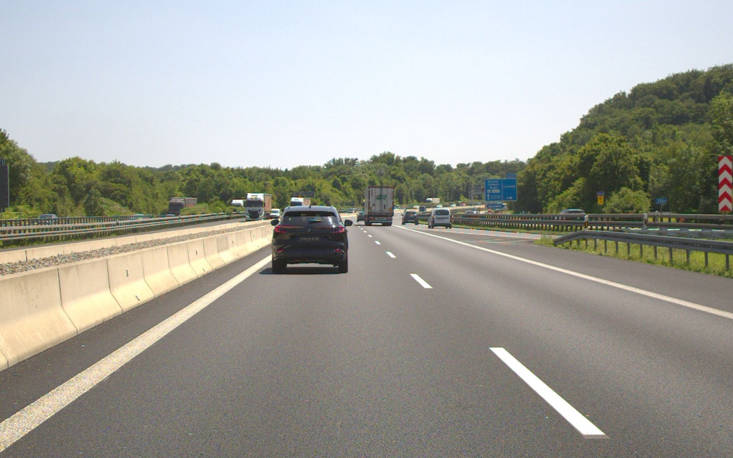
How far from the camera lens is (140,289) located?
2176cm

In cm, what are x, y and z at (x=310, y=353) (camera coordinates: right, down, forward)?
(-58, 129, 1477)

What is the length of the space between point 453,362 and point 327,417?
3.58 meters

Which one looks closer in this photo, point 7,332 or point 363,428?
point 363,428

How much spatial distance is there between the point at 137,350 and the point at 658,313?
870 centimetres

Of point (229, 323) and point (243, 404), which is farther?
point (229, 323)

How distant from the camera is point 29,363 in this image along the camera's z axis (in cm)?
1361

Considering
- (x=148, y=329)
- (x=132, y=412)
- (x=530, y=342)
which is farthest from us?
(x=148, y=329)

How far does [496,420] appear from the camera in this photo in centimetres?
1021

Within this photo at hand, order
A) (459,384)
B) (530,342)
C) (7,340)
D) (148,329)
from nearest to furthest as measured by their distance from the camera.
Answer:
(459,384) < (7,340) < (530,342) < (148,329)

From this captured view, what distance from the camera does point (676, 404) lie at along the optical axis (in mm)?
11165

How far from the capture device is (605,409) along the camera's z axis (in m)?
10.8

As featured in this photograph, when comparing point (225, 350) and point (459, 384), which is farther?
point (225, 350)

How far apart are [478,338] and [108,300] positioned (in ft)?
17.3

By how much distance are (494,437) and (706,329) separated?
30.0 feet

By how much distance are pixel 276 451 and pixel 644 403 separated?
11.6ft

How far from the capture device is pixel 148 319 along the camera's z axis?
754 inches

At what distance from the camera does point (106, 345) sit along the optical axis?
15473 mm

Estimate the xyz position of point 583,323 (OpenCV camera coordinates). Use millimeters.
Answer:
(2892, 1252, 18926)

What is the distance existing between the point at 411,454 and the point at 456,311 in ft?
39.8

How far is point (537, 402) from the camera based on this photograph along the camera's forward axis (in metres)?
11.1

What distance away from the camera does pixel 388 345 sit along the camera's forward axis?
1564 centimetres

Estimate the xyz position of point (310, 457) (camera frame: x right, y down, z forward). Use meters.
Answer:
(-0.34, 1.38, 8.64)
